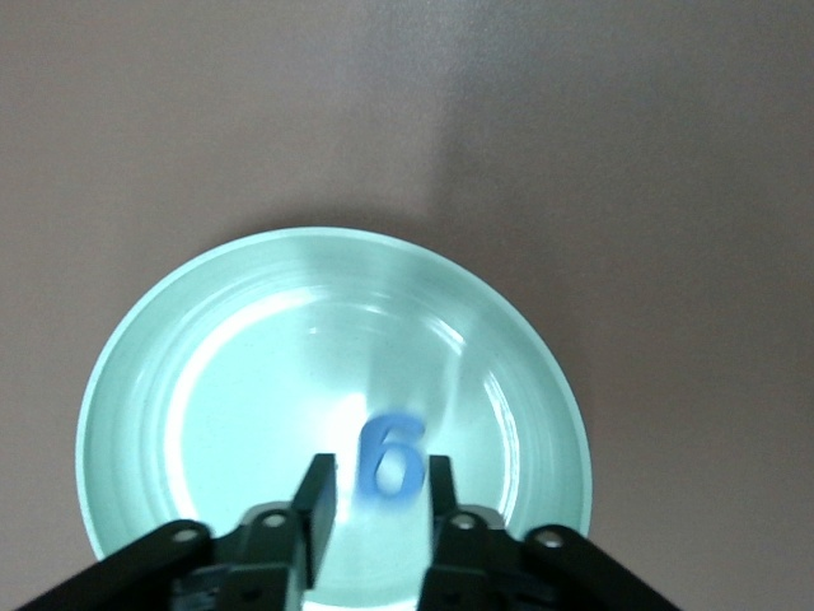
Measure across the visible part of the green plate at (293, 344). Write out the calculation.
True size ≈ 18.9 cm
Edge pixels: (80, 418), (579, 418)
Apparent size = 579 - 80 = 499 px
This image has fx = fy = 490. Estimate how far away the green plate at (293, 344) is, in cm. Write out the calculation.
Depth = focal length * true size / apparent size = 490 * 18.9 / 499 = 18.6 cm
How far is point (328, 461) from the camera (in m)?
0.154
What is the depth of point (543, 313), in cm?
19.9
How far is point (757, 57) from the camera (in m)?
0.180
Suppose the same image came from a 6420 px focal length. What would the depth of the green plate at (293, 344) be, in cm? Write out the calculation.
Depth = focal length * true size / apparent size = 6420 * 18.9 / 499 = 243.2 cm
